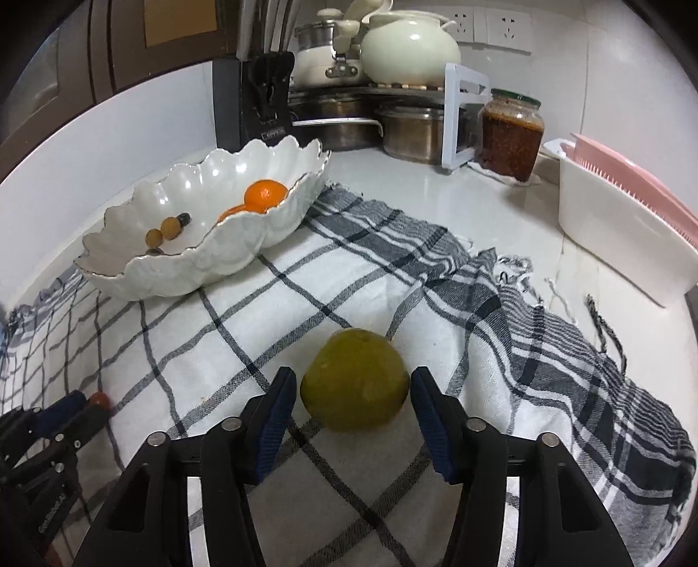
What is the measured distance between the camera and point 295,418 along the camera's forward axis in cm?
12.7

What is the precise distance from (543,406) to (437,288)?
0.343 feet

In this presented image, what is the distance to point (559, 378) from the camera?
12.4 centimetres

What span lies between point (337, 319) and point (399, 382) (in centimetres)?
7.9

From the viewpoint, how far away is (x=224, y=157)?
0.308 meters

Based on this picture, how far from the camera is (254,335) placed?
166 mm

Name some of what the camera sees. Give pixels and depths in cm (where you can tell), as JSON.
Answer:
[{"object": "small red fruit", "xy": [99, 400]}, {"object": "white scalloped bowl", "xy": [271, 227], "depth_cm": 17.0}, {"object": "checked cloth", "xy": [502, 349], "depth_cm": 12.9}, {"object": "jar", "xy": [511, 134], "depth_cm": 28.5}, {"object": "white basin", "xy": [611, 235]}, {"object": "green fruit", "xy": [356, 380], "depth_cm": 9.4}]

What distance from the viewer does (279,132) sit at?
34.7 cm

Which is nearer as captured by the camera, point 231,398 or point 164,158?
point 231,398

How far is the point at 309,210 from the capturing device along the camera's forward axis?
10.85 inches

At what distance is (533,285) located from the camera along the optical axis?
0.182 metres

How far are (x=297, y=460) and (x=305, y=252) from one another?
0.539ft

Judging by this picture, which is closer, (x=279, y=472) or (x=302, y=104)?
(x=279, y=472)

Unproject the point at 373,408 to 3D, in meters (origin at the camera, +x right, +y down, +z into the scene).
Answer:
(0.007, 0.039, 0.093)

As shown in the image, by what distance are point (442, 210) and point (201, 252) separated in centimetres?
23.8

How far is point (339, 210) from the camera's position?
10.61 inches

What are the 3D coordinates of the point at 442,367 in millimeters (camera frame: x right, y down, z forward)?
(50, 38, 142)

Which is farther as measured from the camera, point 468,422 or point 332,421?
point 332,421
